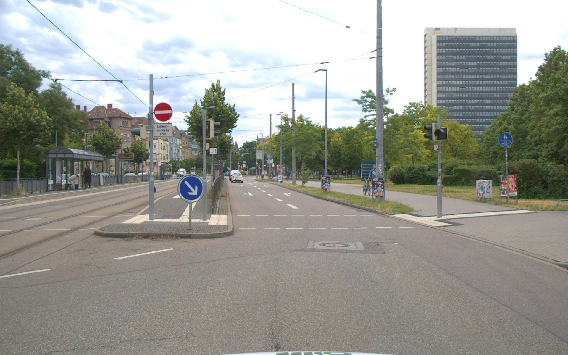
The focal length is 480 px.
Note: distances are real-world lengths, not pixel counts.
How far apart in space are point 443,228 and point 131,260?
30.0 feet

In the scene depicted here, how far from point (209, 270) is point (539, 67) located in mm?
51535

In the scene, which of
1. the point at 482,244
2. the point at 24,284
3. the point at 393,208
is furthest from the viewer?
the point at 393,208

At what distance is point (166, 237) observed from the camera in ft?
37.0

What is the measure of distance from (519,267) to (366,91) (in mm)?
36828

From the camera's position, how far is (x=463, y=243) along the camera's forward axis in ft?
35.9

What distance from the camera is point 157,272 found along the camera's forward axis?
24.5 ft

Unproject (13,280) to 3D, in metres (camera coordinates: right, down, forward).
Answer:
(-3.92, 1.44, 6.80)

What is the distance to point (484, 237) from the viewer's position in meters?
11.8

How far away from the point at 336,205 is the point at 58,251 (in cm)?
1586

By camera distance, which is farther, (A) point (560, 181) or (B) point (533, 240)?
(A) point (560, 181)

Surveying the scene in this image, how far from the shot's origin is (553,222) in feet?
43.9

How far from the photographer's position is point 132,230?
37.4 feet

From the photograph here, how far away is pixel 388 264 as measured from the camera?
8334 millimetres

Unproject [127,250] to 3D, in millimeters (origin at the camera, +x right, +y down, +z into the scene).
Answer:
(-3167, 1426, 9405)

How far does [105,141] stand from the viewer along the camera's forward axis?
153ft

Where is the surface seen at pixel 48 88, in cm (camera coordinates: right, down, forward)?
(-2366, -804, 4708)

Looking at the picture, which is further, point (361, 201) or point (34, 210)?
point (361, 201)

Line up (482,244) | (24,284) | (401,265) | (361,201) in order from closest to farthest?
(24,284)
(401,265)
(482,244)
(361,201)

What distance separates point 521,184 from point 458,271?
19.3m

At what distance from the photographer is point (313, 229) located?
13.5 meters

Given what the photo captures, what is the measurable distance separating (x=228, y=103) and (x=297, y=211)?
11.6m

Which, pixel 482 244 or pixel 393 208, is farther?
pixel 393 208
